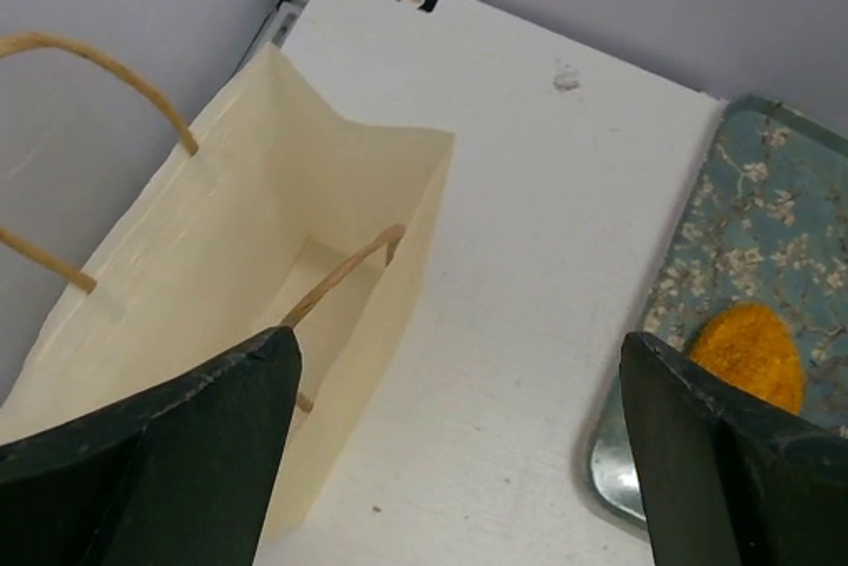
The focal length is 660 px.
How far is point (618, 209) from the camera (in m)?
0.624
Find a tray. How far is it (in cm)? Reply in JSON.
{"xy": [805, 224], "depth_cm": 64.1}
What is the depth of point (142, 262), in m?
0.309
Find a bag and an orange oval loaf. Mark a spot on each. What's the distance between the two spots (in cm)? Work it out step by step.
Bag: at (237, 236), depth ~ 40.0 cm
Orange oval loaf: at (747, 348), depth ~ 53.9 cm
Offset across the image ~ 37.8 cm
Depth offset = 53.9 - 40.0 = 13.9 cm
Straight-line distance = sqrt(offset across the image**2 + depth offset**2) = sqrt(37.8**2 + 13.9**2) = 40.3 cm
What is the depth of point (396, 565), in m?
0.503
